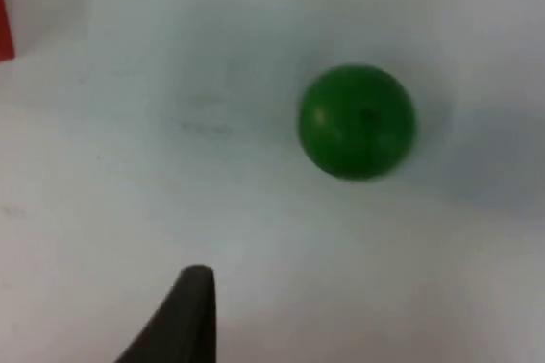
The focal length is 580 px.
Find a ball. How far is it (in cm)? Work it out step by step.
Position in the image: (357, 121)
Edge pixels: (297, 122), (416, 122)
Span in pixels = 416 - 297 = 119 px
True span ≈ 4.5 cm
Depth = focal length × true span / span in pixels = 580 × 4.5 / 119 = 21.9 cm
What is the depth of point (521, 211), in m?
0.243
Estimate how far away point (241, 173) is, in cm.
25.0
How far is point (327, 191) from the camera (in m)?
0.248
